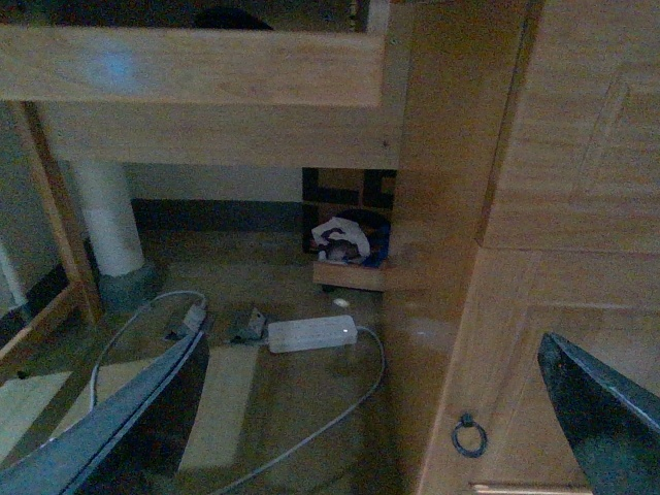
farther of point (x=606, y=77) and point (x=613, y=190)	point (x=613, y=190)
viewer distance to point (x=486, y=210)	35.4 cm
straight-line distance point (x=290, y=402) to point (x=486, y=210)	61.4 cm
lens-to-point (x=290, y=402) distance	82.0 cm
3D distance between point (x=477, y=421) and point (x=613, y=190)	29.3 cm
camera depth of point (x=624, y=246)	37.1 cm
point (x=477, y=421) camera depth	47.9 cm
